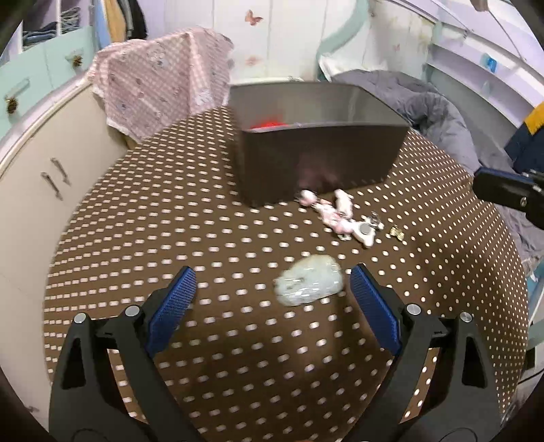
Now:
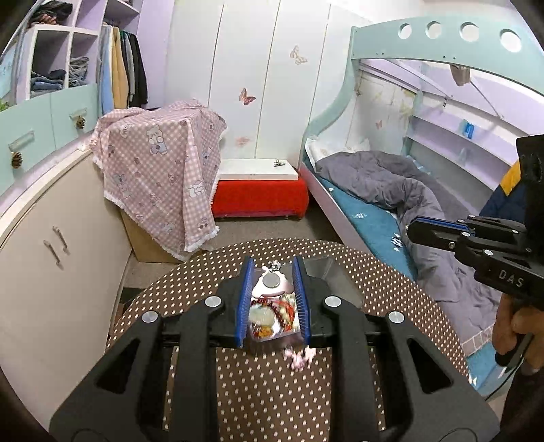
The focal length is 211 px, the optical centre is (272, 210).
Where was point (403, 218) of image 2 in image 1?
[426, 133]
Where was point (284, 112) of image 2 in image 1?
[294, 30]
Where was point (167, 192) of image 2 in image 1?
[172, 106]
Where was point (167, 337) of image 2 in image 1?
on the gripper
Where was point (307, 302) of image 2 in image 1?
on the gripper
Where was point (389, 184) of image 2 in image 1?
[411, 98]
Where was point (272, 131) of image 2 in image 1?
[283, 49]
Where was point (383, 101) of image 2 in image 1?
[400, 25]
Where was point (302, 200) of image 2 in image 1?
hidden
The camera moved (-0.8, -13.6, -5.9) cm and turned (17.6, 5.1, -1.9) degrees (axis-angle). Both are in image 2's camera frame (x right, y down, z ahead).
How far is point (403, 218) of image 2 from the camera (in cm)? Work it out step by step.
Match in image 1: (426, 133)
Lens distortion: too large to triangulate
Depth by eye: about 98.4 cm
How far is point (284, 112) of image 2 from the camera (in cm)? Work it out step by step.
Match in image 1: (294, 30)
Lens distortion: too large to triangulate
Depth by eye: about 147.4 cm
